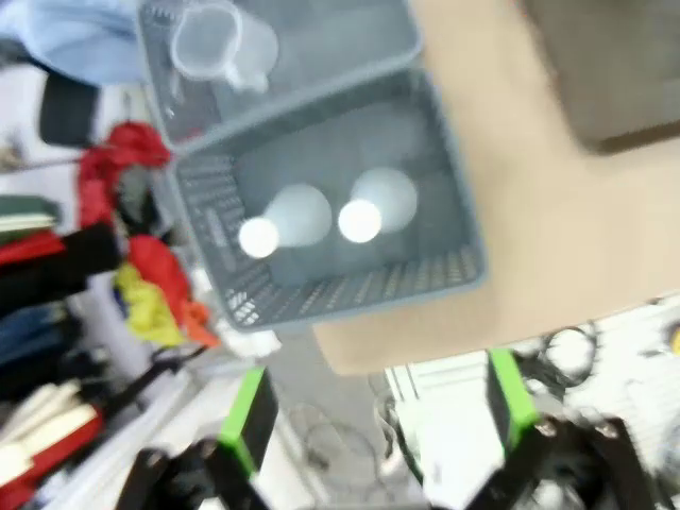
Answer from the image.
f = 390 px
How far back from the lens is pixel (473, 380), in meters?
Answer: Roughly 0.670 meters.
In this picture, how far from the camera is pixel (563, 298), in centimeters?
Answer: Depth: 45.7 centimeters.
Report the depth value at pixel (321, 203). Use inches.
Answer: It's roughly 18.9 inches from the lens.
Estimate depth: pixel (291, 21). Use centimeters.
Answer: Pixel (291, 21) sits about 43.8 centimeters away.
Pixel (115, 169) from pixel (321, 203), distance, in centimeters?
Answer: Best guess: 136.8 centimeters.
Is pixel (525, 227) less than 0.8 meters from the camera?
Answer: yes
